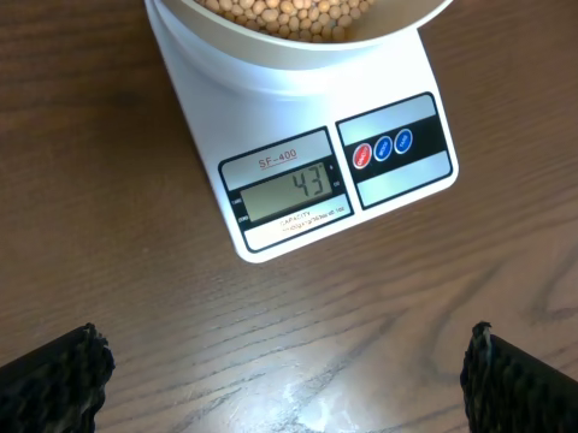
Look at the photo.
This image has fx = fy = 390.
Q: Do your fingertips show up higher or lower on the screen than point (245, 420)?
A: higher
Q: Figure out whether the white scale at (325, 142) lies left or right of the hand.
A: right
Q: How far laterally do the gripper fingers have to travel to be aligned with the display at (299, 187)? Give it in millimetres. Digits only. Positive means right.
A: +6
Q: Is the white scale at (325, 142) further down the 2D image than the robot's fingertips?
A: no
